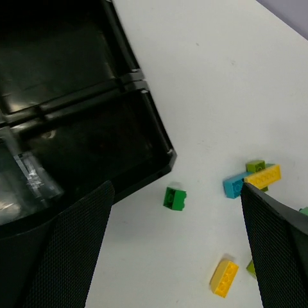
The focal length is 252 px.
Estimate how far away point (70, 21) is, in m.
0.323
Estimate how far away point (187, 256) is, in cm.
43.3
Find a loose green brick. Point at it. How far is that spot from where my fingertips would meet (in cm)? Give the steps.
Where the fingertips would meet: pixel (175, 185), depth ≈ 14.9 cm
Loose green brick: pixel (174, 198), depth ≈ 38.2 cm
Forward = object depth − fingertip depth = 38.2 − 14.9 = 23.3 cm
Right of the fingertips ≈ -1.1 cm
Down from the fingertips ≈ 4.7 cm
Straight-line distance = √(forward² + right² + down²) = √(23.3² + (-1.1)² + 4.7²) = 23.8 cm
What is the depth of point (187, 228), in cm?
43.0
